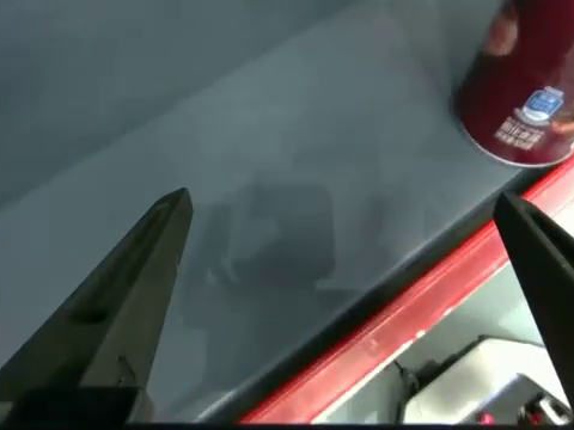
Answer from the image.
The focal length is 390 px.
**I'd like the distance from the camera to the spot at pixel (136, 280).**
9.0 cm

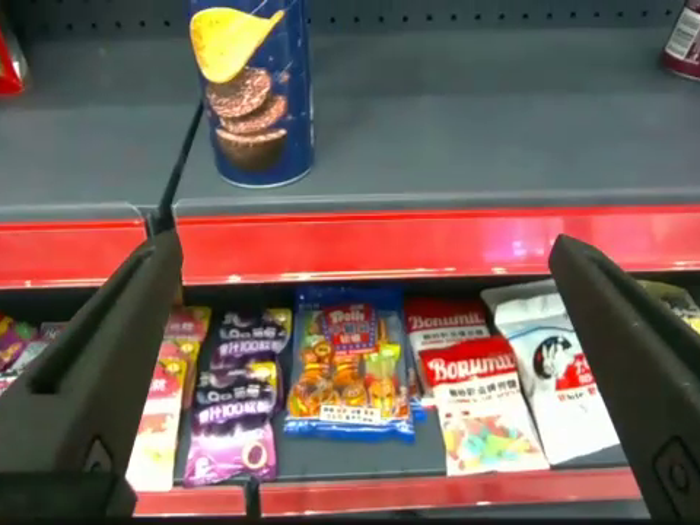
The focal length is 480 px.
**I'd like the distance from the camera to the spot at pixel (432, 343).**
67.6 cm

